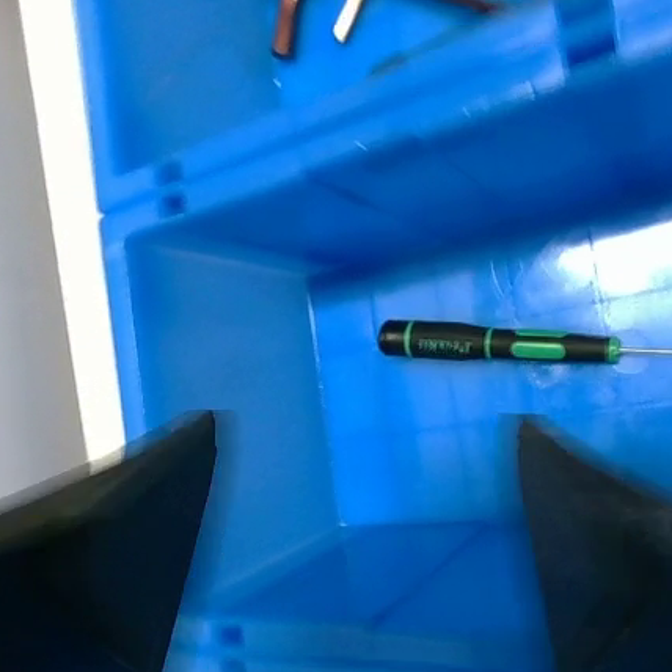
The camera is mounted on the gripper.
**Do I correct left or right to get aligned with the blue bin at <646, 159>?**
Right.

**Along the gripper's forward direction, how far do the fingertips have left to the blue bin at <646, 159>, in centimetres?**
Approx. 10.5 cm.

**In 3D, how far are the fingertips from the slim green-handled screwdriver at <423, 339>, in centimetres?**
Approx. 12.7 cm.

